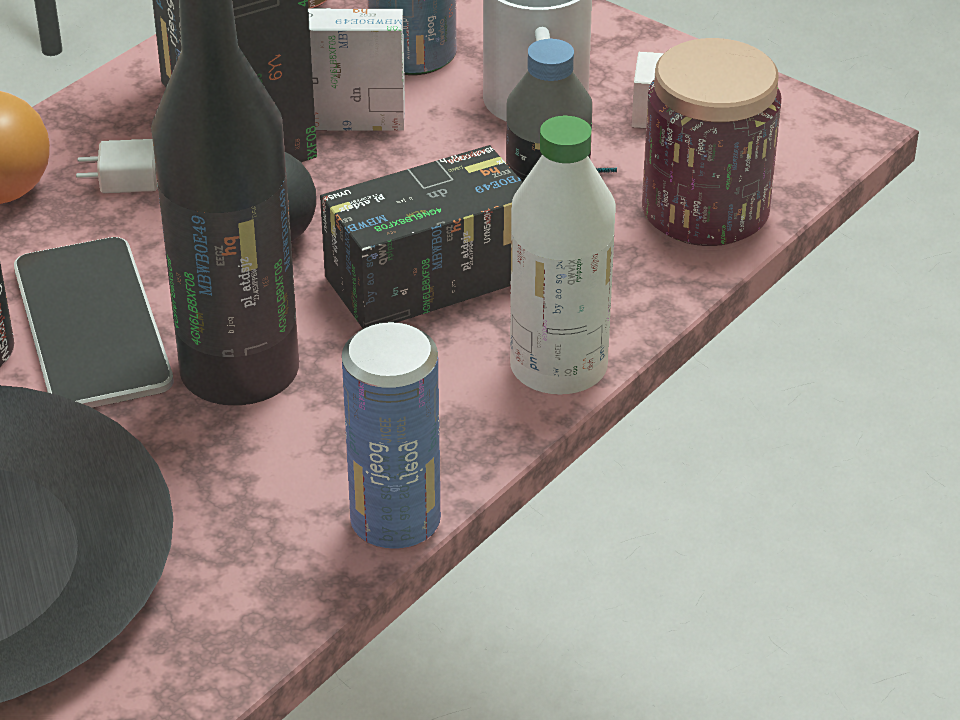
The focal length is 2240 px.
For the log: distance between the charger @ <123, 166> and the jar @ <711, 141>? Answer in meters. Leave out the unit.
0.41

depth check: pixel <786, 530> vs the jar @ <711, 141>, which is farther
pixel <786, 530>

I want to know how far the charger @ <123, 166> is from the camera. Answer in meters. Leave out the unit.
1.55

At what distance from the camera does the box @ <358, 69> appear? Answer in meters. Leave out the unit.
1.59

